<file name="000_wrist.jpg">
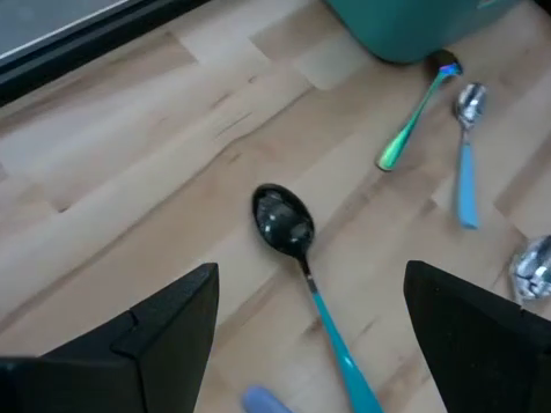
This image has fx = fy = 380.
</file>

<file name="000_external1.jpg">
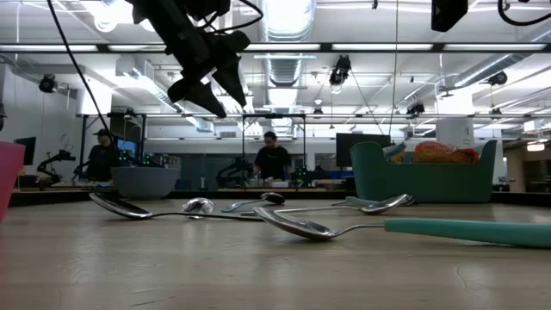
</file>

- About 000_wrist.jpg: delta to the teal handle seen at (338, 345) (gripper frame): right by 31 millimetres; down by 120 millimetres; forward by 115 millimetres
